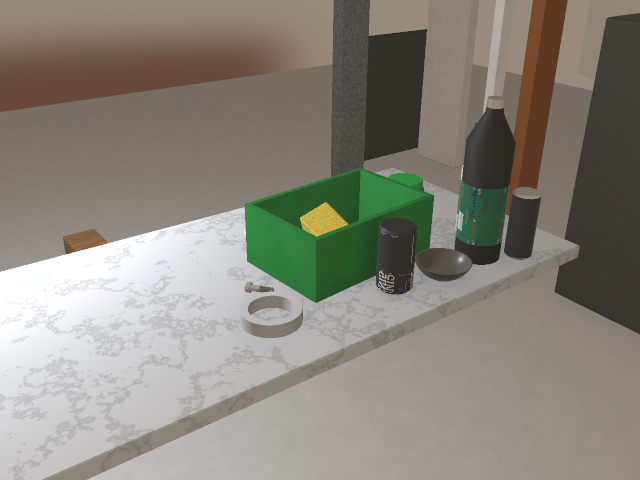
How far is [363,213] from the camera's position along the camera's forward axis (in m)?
1.416

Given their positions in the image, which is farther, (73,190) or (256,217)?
(73,190)

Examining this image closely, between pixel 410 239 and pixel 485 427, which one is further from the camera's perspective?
pixel 485 427

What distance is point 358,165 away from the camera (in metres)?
3.142

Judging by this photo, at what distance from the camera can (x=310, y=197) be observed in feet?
4.305

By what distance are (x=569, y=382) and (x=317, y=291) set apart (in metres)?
1.336

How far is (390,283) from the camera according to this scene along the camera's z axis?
1.152 meters

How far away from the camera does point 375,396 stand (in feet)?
6.755

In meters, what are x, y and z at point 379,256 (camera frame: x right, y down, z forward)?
(0.103, 0.029, 1.149)

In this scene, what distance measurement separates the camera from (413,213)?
1.238 m

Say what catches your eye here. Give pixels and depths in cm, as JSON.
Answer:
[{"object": "can", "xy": [396, 255], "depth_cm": 112.6}]

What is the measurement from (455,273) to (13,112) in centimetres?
459.8

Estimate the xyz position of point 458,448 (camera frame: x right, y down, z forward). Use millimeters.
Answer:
(389, 586, 1861)

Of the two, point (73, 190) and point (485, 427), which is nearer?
point (485, 427)

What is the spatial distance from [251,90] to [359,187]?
4401mm

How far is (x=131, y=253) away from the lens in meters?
1.297

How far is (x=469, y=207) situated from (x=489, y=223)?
4.7cm

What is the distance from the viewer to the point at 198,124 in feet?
15.374
